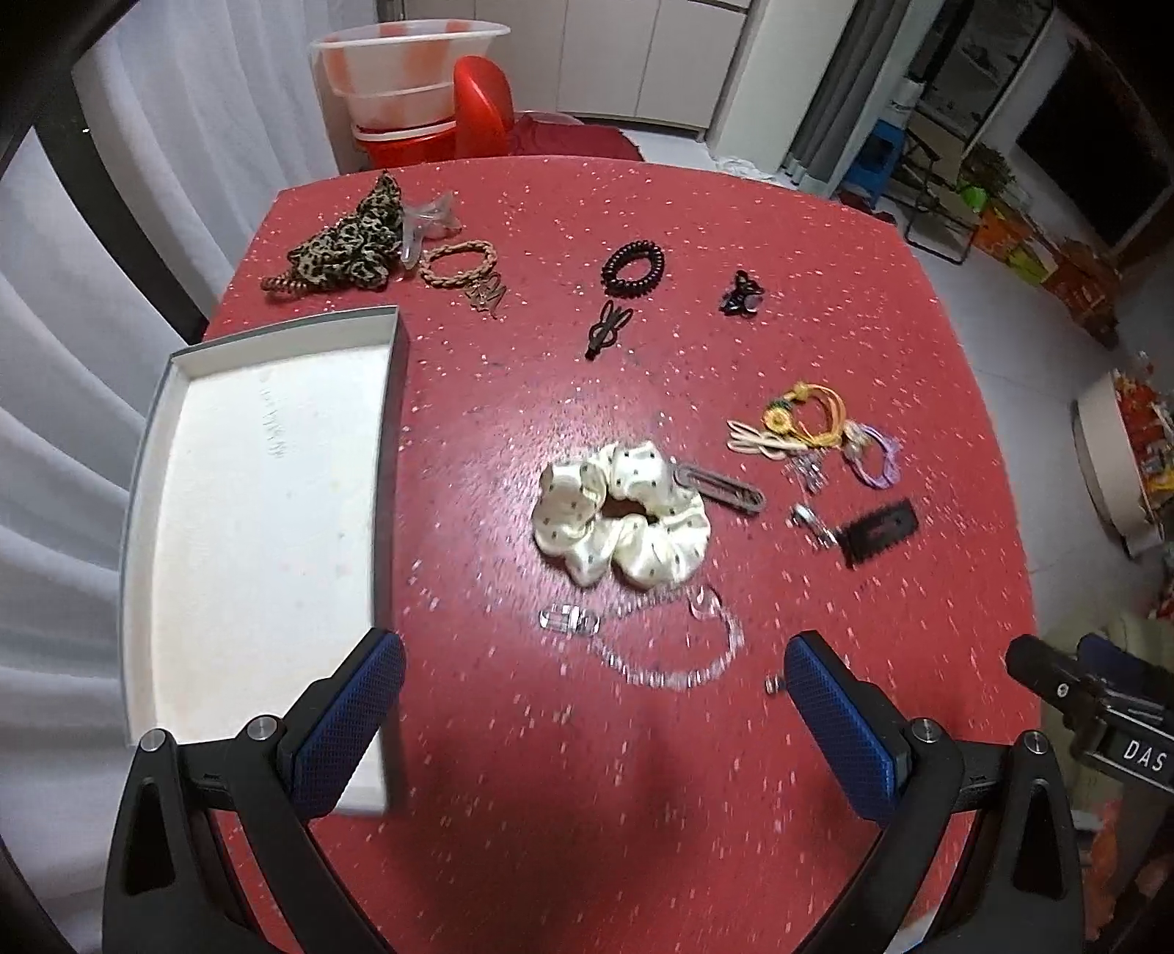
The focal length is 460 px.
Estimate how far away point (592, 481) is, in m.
0.220
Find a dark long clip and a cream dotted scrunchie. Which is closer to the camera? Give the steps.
Dark long clip: pixel (613, 319), depth: about 30.1 cm
Cream dotted scrunchie: pixel (662, 551), depth: about 23.9 cm
Comparison: 23.9 < 30.1
Closer to the camera: cream dotted scrunchie
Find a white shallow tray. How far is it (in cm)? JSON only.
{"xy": [258, 521], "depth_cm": 23.1}
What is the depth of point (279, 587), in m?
0.222
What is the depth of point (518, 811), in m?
0.206
